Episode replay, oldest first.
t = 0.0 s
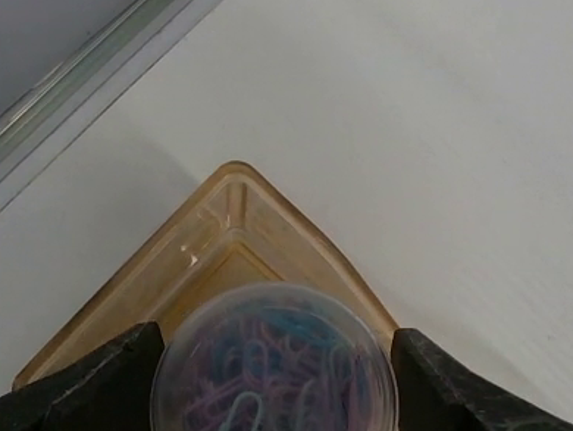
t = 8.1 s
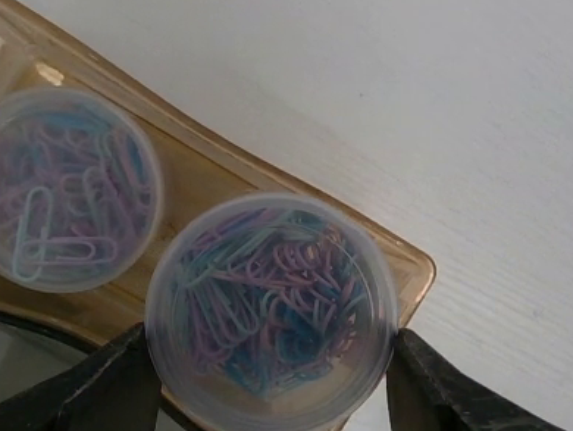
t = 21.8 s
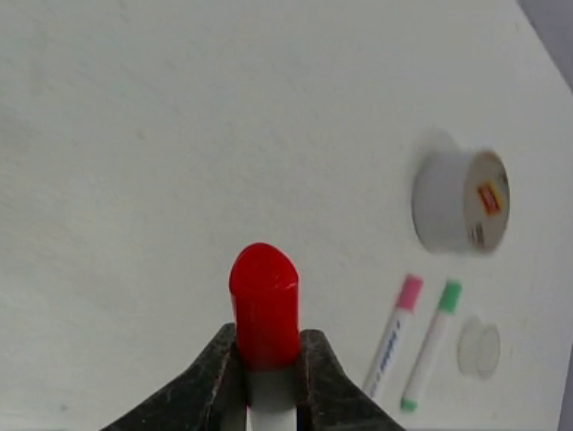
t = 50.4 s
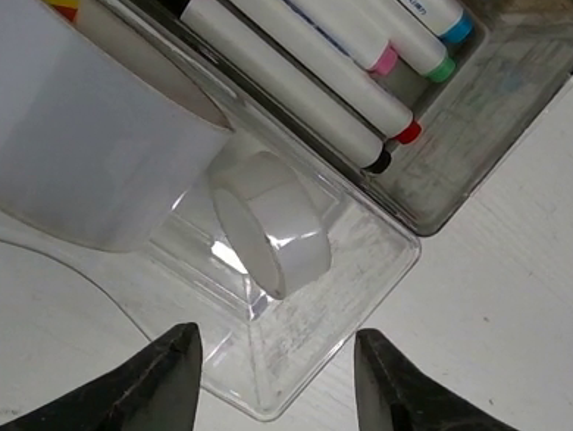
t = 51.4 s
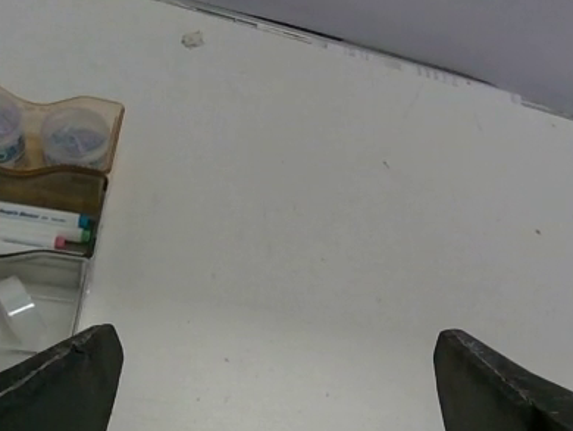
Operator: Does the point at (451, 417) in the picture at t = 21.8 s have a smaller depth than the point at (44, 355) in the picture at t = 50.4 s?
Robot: no
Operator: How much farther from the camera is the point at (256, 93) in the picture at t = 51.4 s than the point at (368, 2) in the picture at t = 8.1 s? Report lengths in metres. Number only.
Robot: 0.445
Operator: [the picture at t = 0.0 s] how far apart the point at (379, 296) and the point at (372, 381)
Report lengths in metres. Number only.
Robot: 0.071
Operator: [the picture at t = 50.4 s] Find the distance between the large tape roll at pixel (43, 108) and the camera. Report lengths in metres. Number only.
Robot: 0.131
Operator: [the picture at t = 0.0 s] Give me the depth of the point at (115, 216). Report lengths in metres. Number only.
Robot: 0.207
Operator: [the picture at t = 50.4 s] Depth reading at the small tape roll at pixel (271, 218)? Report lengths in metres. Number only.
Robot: 0.185
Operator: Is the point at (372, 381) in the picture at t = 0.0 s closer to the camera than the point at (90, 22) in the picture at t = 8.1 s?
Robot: yes
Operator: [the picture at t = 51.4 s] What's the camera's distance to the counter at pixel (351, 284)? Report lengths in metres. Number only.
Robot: 0.573
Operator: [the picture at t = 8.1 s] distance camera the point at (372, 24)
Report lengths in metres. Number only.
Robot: 0.233
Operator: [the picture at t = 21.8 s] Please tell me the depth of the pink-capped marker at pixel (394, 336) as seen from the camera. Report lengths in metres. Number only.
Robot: 0.442
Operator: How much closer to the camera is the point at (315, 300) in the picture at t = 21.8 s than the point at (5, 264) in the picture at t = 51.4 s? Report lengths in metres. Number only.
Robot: 0.087
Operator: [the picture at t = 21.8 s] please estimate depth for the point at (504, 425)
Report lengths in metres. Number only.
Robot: 0.600
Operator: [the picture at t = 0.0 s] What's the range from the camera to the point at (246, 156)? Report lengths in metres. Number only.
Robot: 0.216
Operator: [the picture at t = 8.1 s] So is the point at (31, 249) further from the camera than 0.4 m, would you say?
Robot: no
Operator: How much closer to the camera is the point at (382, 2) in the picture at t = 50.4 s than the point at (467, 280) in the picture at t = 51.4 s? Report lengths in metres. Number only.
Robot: 0.412
